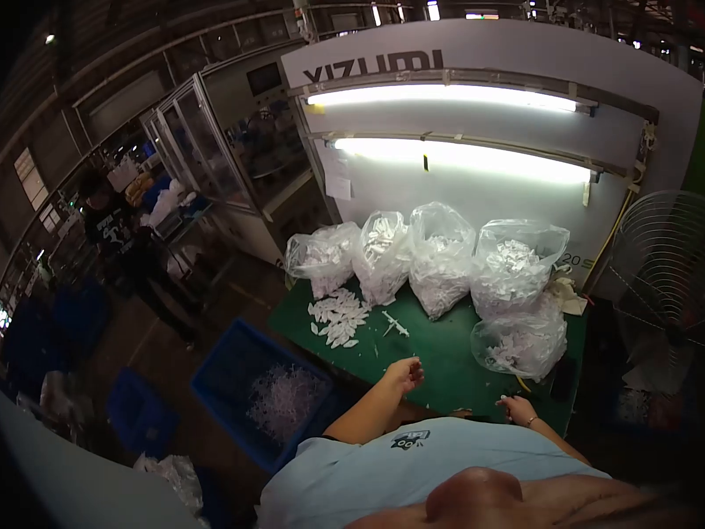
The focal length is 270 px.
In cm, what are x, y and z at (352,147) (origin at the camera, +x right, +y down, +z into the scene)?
(-0.6, -42.2, 92.0)

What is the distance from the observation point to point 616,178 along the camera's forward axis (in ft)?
1.766

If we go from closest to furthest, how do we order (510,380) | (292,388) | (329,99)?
(510,380) → (329,99) → (292,388)

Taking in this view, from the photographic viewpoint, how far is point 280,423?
140.6 cm

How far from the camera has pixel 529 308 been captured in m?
0.697

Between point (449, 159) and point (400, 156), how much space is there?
163 mm

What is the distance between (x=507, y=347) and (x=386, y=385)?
44.1 centimetres

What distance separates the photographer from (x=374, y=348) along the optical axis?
0.916m

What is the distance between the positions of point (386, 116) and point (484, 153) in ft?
1.089

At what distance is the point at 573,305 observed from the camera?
0.717 metres

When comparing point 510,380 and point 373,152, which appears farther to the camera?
point 373,152

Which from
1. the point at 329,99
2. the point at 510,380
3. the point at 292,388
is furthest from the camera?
the point at 292,388

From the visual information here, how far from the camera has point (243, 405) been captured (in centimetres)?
162.2

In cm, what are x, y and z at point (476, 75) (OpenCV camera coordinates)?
(28.3, -45.4, 48.1)

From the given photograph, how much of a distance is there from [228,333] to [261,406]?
1.802 feet

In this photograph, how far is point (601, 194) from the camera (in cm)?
61.8

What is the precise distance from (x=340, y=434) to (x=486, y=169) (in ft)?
2.712

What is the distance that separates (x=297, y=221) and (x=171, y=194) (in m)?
1.811

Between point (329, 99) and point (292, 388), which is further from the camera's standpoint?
point (292, 388)

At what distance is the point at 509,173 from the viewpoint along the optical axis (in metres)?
0.741

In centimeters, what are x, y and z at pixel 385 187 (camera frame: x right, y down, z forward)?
(12.2, -28.7, 98.4)

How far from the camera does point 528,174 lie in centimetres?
72.3
